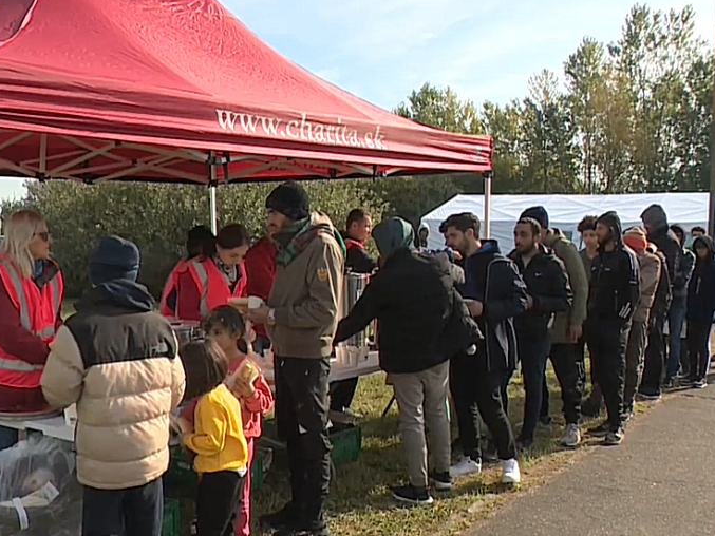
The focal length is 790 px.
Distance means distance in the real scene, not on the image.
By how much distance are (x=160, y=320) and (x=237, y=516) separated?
1.21 meters

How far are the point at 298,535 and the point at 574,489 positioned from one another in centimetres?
195

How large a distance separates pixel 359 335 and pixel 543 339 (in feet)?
4.86

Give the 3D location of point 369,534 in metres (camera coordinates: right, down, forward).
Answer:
(0.06, 1.44, 4.26)

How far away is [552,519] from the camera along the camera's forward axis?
4581 mm

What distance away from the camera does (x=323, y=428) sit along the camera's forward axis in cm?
406

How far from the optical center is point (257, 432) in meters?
3.65

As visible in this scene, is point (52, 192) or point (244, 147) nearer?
point (244, 147)

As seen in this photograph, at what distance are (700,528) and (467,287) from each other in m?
2.06

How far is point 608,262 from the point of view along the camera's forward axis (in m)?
6.04

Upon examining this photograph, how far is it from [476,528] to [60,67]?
3193 mm

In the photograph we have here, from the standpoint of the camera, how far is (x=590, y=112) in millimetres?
41089

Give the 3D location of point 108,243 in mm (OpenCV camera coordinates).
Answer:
(-941, -94, 2966)

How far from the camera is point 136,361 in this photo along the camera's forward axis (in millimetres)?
2880

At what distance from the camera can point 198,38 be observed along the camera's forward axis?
4.86 meters

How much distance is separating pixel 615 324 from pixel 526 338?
2.29 ft

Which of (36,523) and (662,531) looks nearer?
(36,523)

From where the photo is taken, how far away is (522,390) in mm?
8073

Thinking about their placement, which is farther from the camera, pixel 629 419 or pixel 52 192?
pixel 52 192

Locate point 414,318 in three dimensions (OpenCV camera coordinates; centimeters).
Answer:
(32, 28, 444)

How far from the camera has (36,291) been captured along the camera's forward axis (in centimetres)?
351

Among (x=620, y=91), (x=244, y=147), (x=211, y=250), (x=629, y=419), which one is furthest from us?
(x=620, y=91)

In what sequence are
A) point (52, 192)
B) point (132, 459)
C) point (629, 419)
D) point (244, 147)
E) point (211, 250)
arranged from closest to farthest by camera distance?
point (132, 459) < point (244, 147) < point (211, 250) < point (629, 419) < point (52, 192)
